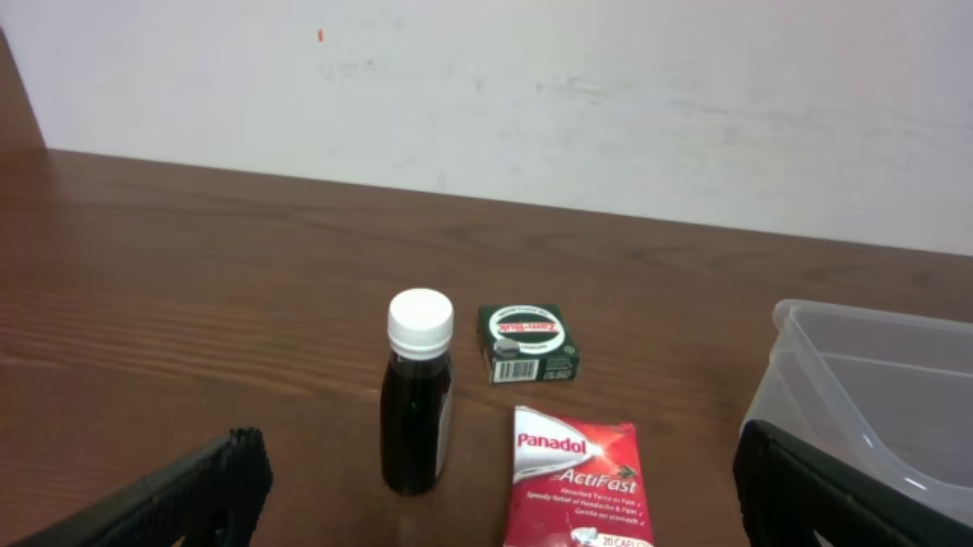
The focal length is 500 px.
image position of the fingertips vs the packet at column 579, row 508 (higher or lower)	higher
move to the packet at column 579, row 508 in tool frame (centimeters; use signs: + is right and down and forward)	[+4.3, +13.0, +9.0]
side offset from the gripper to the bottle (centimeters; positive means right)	-3.3
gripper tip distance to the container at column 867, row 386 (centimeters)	32.8
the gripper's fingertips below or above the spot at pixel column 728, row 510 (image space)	above
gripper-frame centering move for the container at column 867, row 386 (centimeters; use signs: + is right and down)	[+24.2, +13.0]
